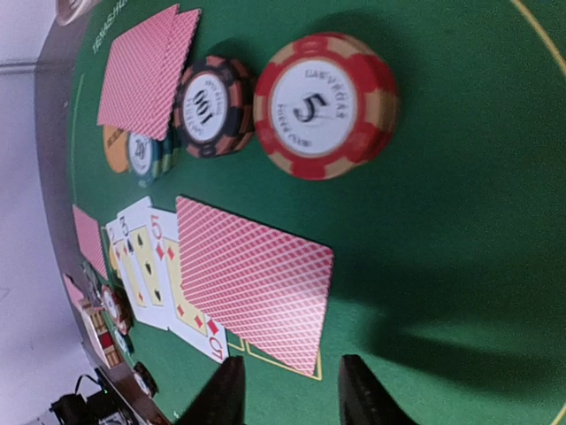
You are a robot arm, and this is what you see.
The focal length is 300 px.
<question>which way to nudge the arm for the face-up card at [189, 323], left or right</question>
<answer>Hmm, left.</answer>
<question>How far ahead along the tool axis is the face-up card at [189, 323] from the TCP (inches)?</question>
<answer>The face-up card at [189, 323]: 2.5 in.</answer>
